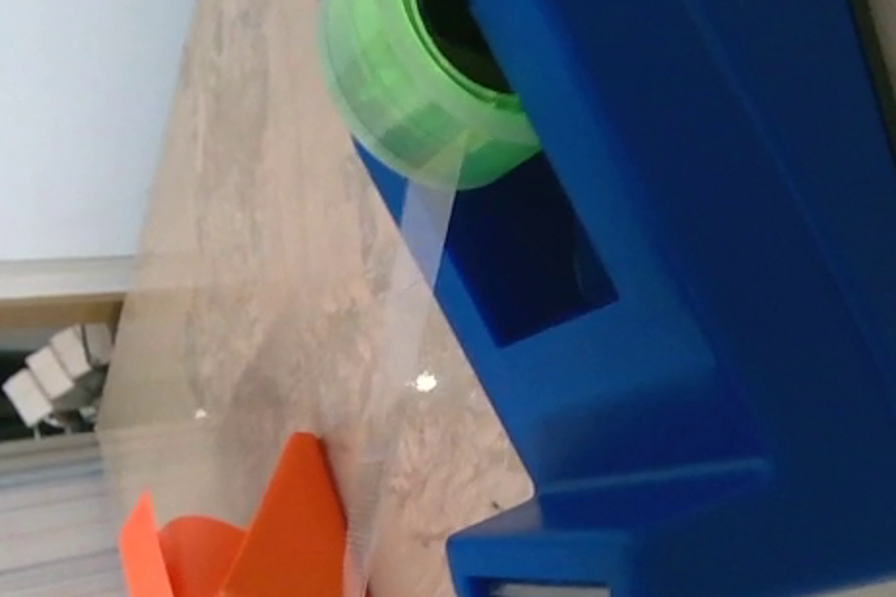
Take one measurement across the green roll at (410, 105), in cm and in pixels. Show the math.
Real span ~ 2.3 cm
Edge pixels: (350, 127), (499, 73)
Apparent span = sqrt((499 - 350)**2 + (127 - 73)**2) = 158 px
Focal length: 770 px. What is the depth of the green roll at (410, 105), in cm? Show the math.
Distance = focal length * real span / apparent span = 770 * 2.3 / 158 = 11.2 cm
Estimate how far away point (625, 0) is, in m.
0.100
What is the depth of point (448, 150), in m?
0.112
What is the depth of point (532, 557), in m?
0.108
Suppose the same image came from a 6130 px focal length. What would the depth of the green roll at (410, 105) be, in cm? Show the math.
Distance = focal length * real span / apparent span = 6130 * 2.3 / 158 = 89.2 cm
